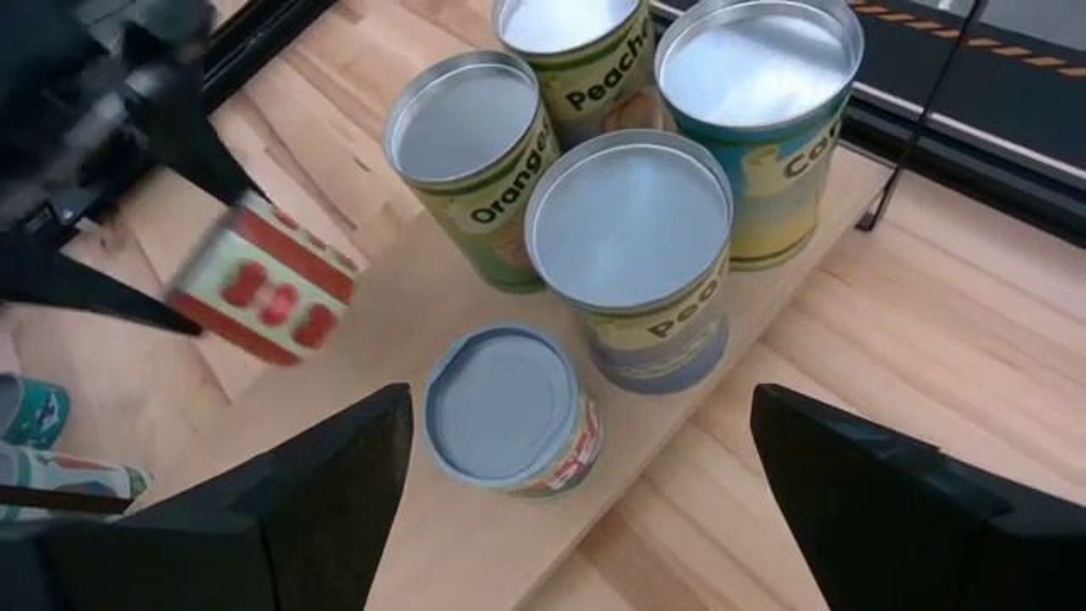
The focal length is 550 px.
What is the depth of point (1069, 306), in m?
0.256
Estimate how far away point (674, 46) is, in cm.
20.5
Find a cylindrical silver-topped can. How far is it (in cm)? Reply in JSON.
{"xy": [469, 134], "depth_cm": 21.8}
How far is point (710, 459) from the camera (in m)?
0.274
